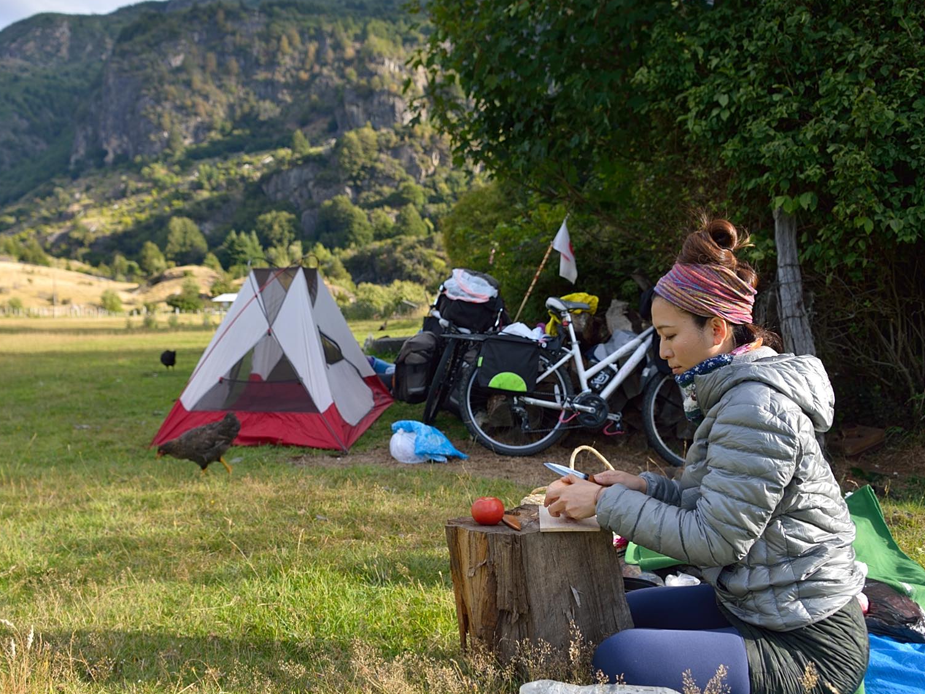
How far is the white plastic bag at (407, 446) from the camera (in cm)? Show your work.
Edge pixels: (393, 458), (425, 458)
Actual size: about 28.6 cm
Size in the image = 425 - 393 = 32 px
Focal length: about 750 px
Distance = focal length * actual size / size in the image = 750 * 28.6 / 32 = 670.3 cm
